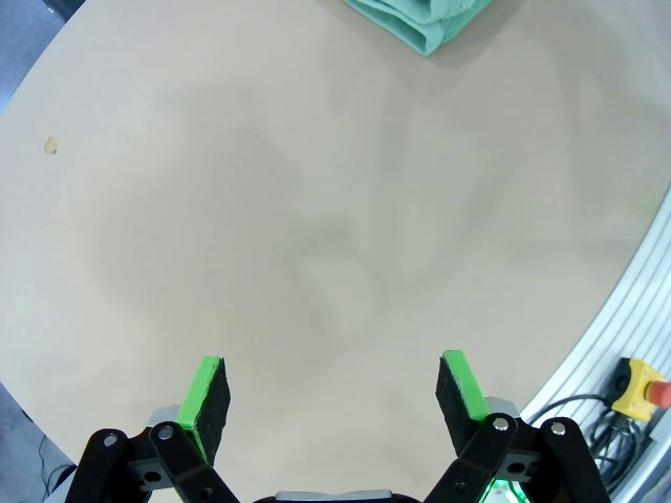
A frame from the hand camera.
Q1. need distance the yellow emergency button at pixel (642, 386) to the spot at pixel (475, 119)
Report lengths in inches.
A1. 17.7 inches.

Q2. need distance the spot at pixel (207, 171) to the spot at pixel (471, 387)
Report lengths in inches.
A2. 9.9 inches.

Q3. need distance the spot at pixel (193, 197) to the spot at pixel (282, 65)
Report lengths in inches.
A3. 5.1 inches.

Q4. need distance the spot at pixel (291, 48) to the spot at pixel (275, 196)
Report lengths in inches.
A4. 5.0 inches.

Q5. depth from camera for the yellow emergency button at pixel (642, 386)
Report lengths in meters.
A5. 0.393 meters.

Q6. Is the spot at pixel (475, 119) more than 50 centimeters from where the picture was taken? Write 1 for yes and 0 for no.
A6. 0

